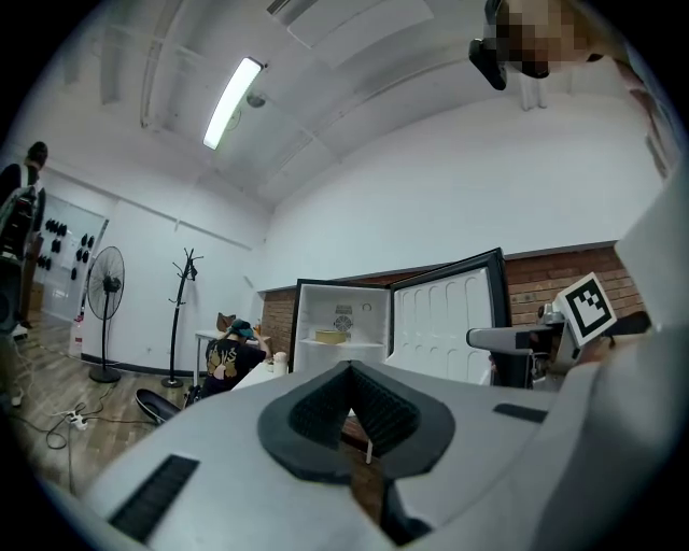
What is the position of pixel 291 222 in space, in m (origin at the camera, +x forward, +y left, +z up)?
(2.310, 0.818, 0.810)

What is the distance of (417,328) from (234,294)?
107.84 inches

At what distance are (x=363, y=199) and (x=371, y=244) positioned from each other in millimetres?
514

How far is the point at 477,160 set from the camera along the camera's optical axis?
815mm

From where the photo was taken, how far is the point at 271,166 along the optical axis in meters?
2.13

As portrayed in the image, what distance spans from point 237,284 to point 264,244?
34.97 inches

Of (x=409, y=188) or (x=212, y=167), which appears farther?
(x=212, y=167)

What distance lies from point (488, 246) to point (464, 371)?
0.76 metres

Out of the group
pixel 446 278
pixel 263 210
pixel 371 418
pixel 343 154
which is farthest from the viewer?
pixel 263 210

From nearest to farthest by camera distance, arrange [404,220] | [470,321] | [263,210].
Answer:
1. [470,321]
2. [404,220]
3. [263,210]

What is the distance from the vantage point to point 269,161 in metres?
2.04

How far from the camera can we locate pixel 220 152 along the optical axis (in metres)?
1.78

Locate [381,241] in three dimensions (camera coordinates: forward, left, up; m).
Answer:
(1.202, -0.274, 0.261)

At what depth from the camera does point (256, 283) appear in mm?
2587

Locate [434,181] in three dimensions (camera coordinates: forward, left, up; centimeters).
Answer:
(101.5, -65.7, 70.2)

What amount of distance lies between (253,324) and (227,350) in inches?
60.18

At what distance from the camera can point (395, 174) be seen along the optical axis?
49.88 inches

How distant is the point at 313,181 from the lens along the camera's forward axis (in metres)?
2.23

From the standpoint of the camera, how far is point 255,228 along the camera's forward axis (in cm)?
272.9

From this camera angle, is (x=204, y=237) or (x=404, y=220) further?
(x=204, y=237)

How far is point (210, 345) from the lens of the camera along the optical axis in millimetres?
1033

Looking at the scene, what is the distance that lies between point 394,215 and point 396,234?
166 millimetres

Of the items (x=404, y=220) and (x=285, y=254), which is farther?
(x=285, y=254)
